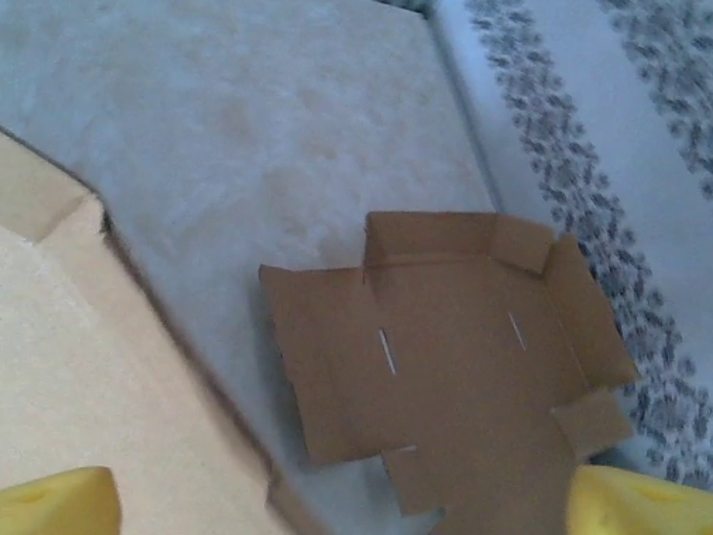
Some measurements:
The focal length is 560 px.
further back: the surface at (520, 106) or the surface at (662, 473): the surface at (520, 106)
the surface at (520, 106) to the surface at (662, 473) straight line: 383 mm
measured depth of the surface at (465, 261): 523 mm
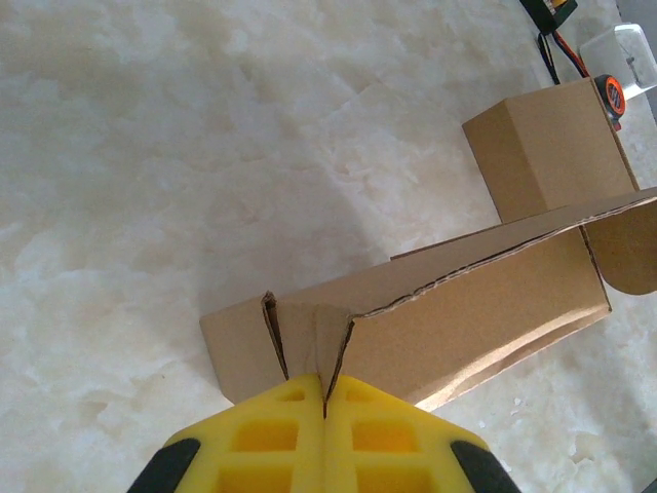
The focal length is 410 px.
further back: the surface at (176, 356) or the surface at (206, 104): the surface at (206, 104)
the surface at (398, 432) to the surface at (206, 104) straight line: 266 mm
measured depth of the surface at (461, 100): 398 mm
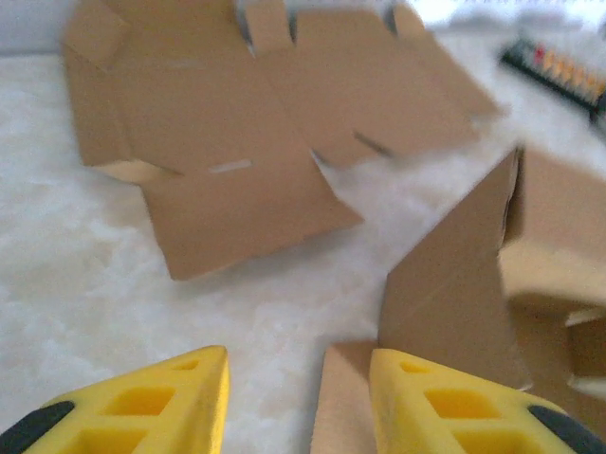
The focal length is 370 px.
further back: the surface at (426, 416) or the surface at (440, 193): the surface at (440, 193)
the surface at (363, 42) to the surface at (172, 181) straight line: 304 mm
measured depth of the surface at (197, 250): 272 mm
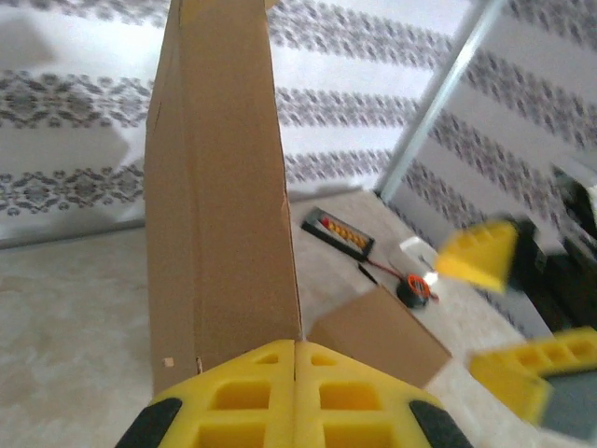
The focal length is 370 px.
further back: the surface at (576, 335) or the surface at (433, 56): the surface at (433, 56)
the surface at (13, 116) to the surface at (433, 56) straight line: 733 mm
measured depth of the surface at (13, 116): 423 mm
